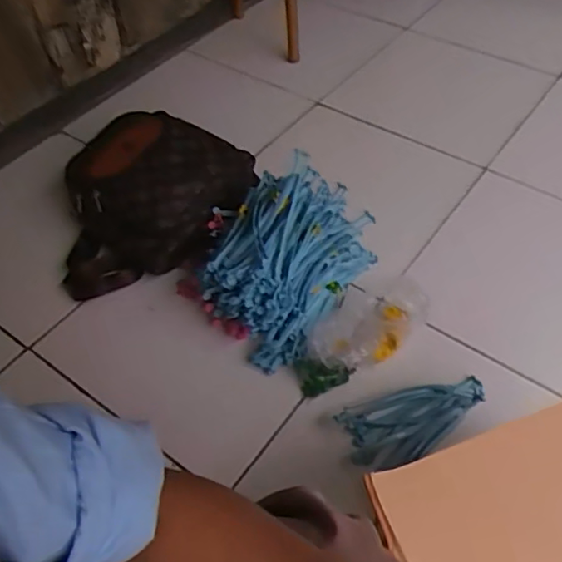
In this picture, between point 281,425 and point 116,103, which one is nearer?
point 281,425

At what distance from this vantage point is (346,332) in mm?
860

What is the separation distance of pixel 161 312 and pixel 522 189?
66.8cm

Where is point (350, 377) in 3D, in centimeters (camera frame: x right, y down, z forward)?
(10.0, 13.9, 86.0)

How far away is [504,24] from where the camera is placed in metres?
1.456

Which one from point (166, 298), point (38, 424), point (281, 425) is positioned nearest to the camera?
point (38, 424)

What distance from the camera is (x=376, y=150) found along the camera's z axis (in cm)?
112.6

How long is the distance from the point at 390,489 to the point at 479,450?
0.088 metres

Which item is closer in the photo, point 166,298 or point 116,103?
point 166,298

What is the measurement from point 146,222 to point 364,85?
1.966 feet

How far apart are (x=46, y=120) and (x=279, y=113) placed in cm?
45.9

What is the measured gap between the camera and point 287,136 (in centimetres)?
119.0

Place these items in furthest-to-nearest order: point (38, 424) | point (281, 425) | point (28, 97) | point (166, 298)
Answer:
point (28, 97), point (166, 298), point (281, 425), point (38, 424)

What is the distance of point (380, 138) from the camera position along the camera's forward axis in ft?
3.780

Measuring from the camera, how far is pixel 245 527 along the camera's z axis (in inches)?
12.25

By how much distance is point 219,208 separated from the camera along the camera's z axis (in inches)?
36.71

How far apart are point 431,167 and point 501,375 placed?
0.434 metres

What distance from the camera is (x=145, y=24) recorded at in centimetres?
124.6

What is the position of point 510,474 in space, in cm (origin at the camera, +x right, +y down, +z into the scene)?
(20.3, 17.1, 52.6)

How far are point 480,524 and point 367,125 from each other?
2.770 feet

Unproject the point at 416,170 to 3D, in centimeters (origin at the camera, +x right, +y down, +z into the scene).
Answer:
(25.2, -20.6, 110.1)

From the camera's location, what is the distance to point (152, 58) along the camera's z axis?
4.207 feet

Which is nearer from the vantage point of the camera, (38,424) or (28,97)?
(38,424)
